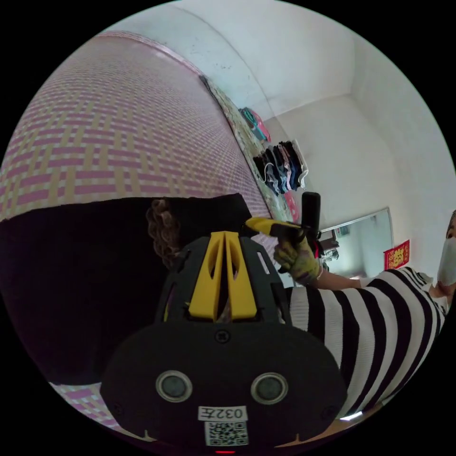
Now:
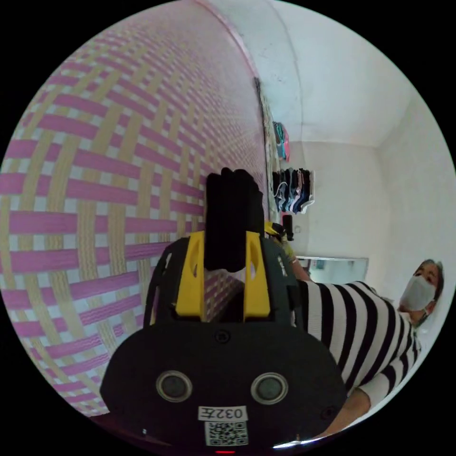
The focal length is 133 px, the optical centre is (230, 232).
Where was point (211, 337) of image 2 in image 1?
on the gripper
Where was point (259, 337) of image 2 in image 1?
on the gripper
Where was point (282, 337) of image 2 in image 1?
on the gripper
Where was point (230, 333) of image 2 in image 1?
on the gripper
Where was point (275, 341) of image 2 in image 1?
on the gripper
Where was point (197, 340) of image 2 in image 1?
on the gripper
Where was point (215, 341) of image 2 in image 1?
on the gripper
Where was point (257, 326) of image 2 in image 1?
on the gripper
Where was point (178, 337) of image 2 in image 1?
on the gripper
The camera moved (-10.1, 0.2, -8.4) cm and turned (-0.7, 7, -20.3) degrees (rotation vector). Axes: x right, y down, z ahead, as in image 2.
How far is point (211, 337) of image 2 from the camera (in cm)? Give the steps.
In image 1: it moves with the camera, so can't triangulate
Depth ≈ 4.6 cm
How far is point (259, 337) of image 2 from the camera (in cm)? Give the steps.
In image 1: it moves with the camera, so can't triangulate
Depth ≈ 4.6 cm
